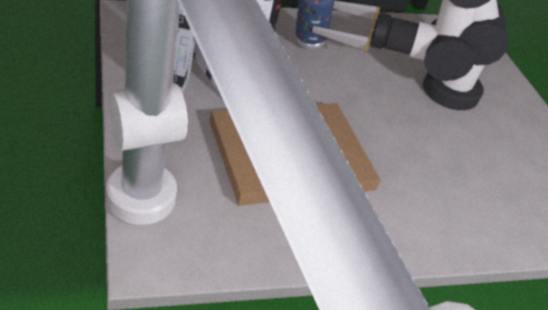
How far away from the viewer does the jar seen at [315, 11] sit? Use centimetres. No need to be exact. ~121 cm
Quick one: depth of pixel [367, 174]? Use centimetres. No need to be exact. ~106 cm
Distance, pixel [374, 35] to pixel [367, 174]? Use centimetres. No need to be exact. ~32 cm
Estimate, in the real 3D scene, the distance from the jar seen at [315, 11] to pixel [214, 104]. Use centimetres. No need to be exact. ~28 cm
Checking: how far is pixel [288, 129] from my camera right now? Use centimetres. No need to be exact. ~43 cm
what is distance between pixel [235, 191] and pixel [203, 97]
Use centimetres. No need to be exact. ~25 cm
Estimate the real-world distance between pixel [288, 129] and pixel [168, 180]. Use centimetres. No need to be exact. ~55 cm
From the camera's viewpoint, is pixel [203, 97] closer in than pixel [168, 180]? Reply YES or NO. NO
